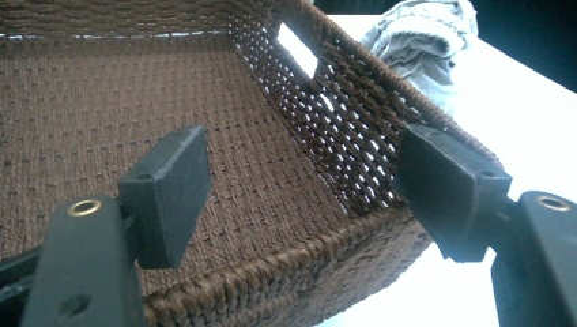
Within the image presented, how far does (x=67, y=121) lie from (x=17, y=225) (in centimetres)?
10.3

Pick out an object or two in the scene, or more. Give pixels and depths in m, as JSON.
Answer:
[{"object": "cloth", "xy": [423, 33], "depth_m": 0.284}]

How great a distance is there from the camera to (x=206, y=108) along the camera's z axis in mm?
302

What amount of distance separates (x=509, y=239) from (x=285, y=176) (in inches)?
7.76

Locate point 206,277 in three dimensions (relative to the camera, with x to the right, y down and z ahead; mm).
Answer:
(-22, 30, 78)

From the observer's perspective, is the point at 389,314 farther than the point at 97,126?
No

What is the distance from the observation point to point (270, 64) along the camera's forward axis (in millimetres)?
314

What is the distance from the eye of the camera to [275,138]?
28.9 cm

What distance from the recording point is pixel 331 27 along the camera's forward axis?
0.689ft

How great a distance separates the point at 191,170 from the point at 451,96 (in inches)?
12.67

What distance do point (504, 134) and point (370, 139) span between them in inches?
11.43

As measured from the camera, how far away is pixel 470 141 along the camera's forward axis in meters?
0.129

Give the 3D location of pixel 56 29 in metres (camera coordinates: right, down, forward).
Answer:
(-0.259, -0.150, 0.327)

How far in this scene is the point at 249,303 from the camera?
0.092 m

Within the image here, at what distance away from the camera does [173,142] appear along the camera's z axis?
0.092 meters

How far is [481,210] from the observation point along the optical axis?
74 mm

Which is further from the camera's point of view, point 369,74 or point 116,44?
point 116,44

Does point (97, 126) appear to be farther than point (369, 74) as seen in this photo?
Yes
